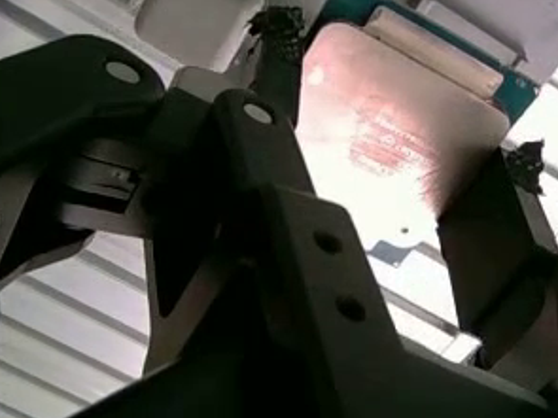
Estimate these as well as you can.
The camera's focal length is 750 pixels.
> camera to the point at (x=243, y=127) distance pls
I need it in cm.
10.5
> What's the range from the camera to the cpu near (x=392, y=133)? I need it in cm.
14.4
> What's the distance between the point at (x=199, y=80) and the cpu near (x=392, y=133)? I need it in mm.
42
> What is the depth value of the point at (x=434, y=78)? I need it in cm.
13.7
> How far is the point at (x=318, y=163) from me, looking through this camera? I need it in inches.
5.9
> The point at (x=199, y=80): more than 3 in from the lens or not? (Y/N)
Y.
